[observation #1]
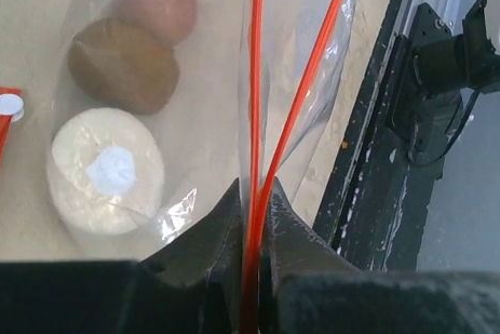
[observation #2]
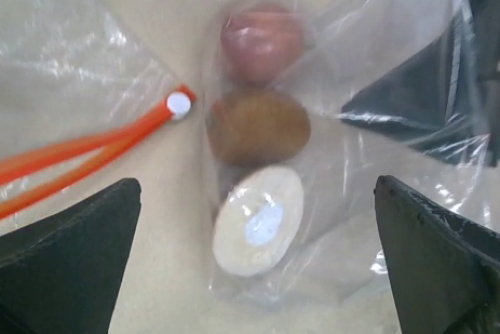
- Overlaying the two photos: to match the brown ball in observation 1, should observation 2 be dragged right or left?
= left
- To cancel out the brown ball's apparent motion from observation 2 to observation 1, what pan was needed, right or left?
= left
